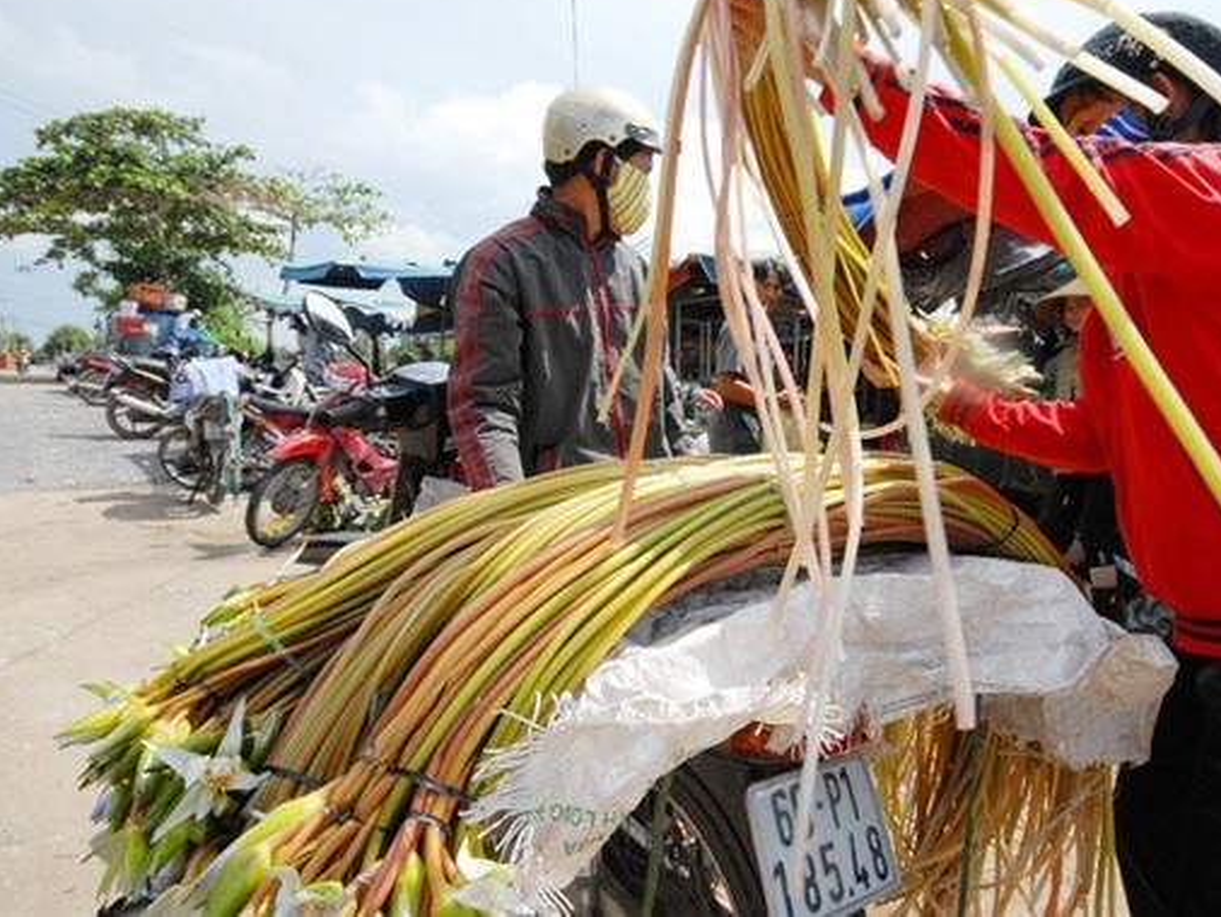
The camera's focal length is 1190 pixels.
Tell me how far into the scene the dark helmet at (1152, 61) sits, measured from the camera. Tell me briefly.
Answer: The dark helmet at (1152, 61) sits about 5.6 feet away.
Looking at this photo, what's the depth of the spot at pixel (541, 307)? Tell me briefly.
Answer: 8.1 feet, roughly.
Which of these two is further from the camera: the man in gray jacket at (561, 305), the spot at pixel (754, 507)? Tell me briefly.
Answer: The more distant is the man in gray jacket at (561, 305).
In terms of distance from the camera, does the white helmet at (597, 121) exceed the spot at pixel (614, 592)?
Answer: yes
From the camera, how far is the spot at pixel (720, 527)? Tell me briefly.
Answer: It's 5.3 feet away.
